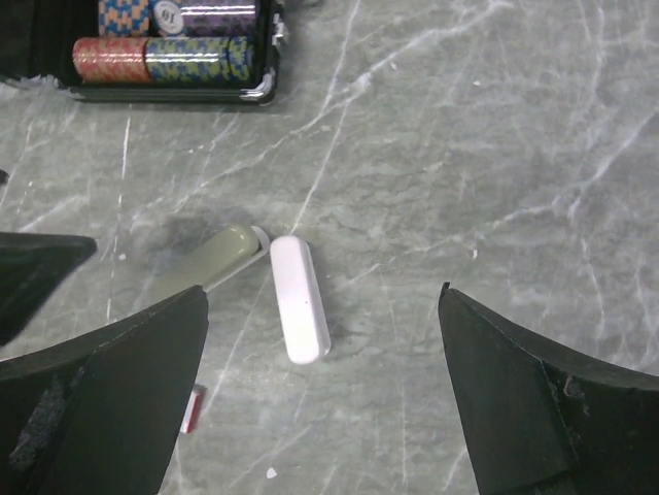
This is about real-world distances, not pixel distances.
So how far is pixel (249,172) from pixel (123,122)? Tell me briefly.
~14.3 cm
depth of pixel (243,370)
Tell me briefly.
Somewhere near 36.7 cm.
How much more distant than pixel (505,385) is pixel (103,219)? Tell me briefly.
Something like 30.3 cm.
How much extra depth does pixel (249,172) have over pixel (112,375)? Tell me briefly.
29.3 cm more distance.
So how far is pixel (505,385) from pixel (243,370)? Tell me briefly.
31.3 cm
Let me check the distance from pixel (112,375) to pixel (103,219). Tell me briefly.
36.0 cm
